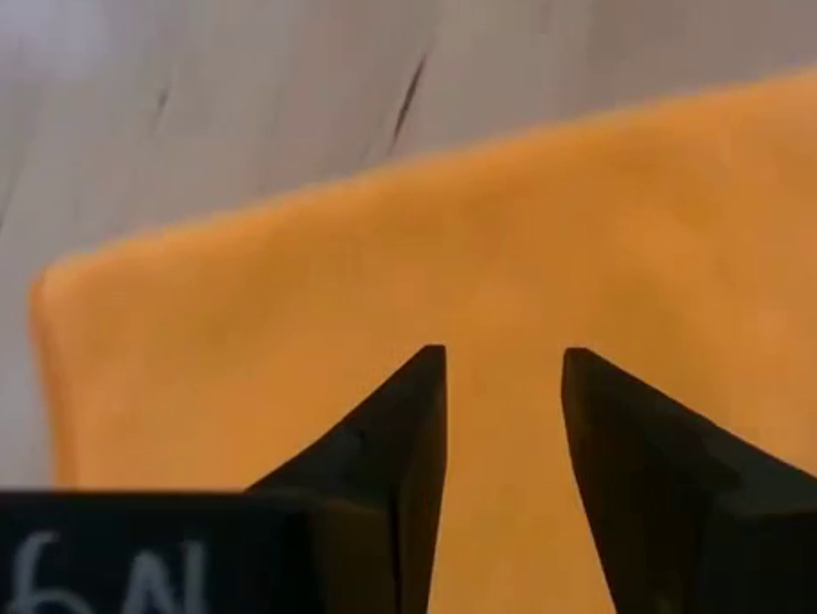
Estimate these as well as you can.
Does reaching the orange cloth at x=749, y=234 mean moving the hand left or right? right
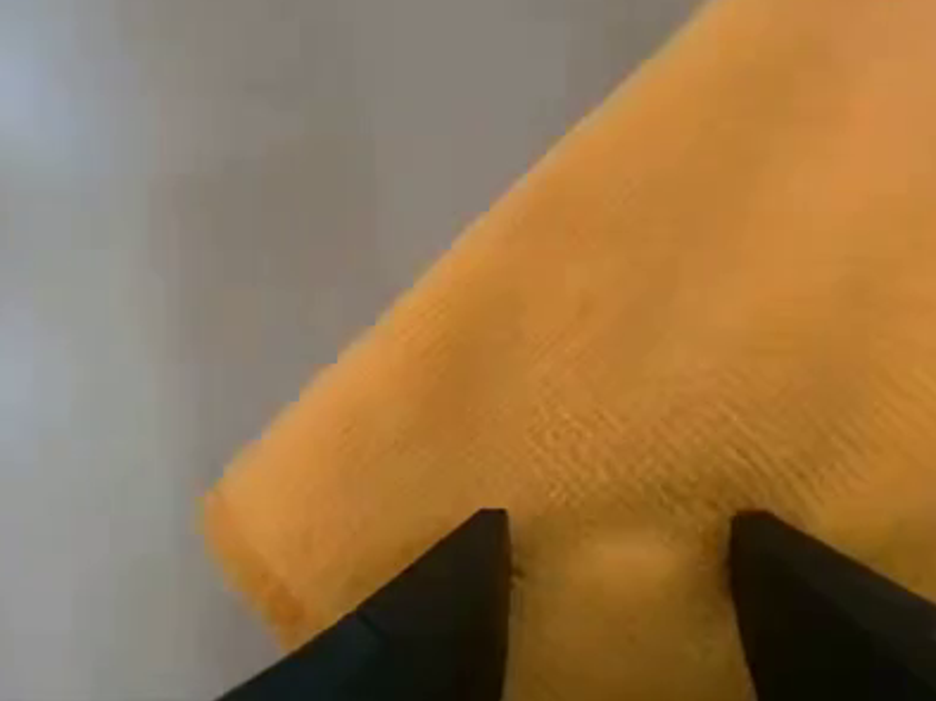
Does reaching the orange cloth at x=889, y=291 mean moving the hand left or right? right
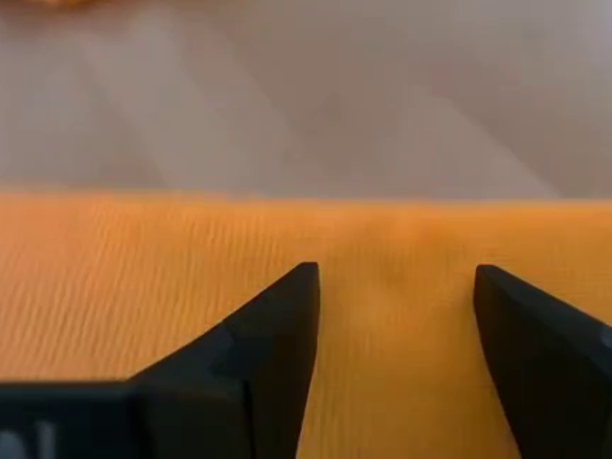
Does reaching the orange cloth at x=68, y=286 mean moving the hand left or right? left
